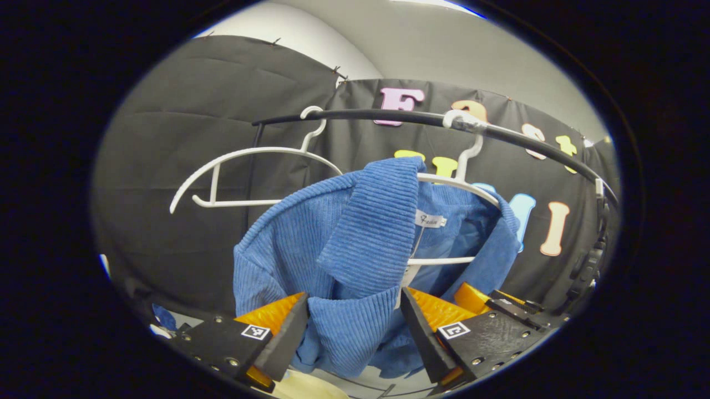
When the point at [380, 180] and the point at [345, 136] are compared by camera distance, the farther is the point at [345, 136].
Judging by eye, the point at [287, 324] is 7.8 cm from the camera.
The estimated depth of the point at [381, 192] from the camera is 11.6 cm.
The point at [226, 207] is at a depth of 73.2 cm.
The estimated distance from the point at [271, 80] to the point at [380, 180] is 112.3 cm.
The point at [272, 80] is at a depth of 72.2 cm.
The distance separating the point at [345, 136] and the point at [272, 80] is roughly 64.3 cm.
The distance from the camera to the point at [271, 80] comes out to 71.7 cm.
